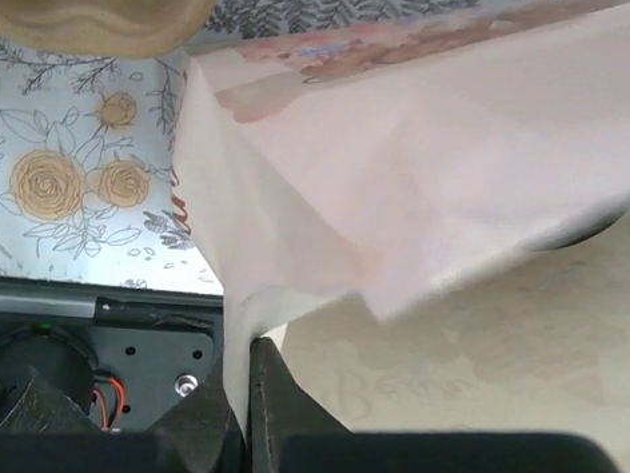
The range from the camera to pixel <276, 16> is 12.2 inches.
Pixel <8, 182> sits 11.7 inches from the camera.
The depth at pixel <179, 74> is 12.0 inches.
The straight-line distance between pixel <46, 305> and pixel <4, 189> is 2.7 inches.
Relative to the camera, pixel <46, 305> sits at a depth of 12.4 inches.
The direct distance between pixel <179, 74> and pixel <276, 16> works out to 2.4 inches.
The 3D distance between pixel <75, 201> and pixel <47, 98> comes to 2.2 inches.
The distance from the camera to pixel <75, 201> is 12.2 inches.
